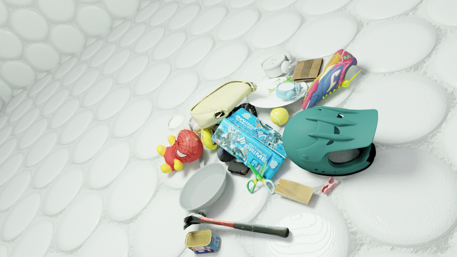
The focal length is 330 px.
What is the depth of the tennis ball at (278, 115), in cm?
116.3
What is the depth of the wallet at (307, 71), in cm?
125.9
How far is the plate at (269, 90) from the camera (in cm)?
124.3
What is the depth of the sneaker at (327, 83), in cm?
112.3
